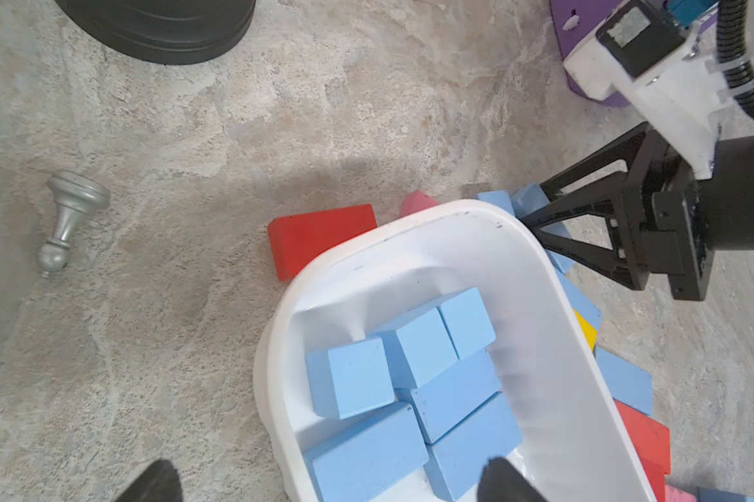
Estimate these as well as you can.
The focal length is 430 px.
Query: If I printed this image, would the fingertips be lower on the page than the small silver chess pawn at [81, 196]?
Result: Yes.
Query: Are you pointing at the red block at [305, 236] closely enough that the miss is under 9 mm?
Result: No.
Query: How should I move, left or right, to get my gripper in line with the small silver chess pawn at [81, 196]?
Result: Compared with the jaws, the small silver chess pawn at [81, 196] is off to the left.
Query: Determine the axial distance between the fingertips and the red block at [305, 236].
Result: Only counting the approach direction, the red block at [305, 236] is forward of the fingertip plane by 13.3 cm.
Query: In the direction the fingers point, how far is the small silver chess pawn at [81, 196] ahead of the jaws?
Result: The axial distance from the jaws to the small silver chess pawn at [81, 196] is 10.1 cm.
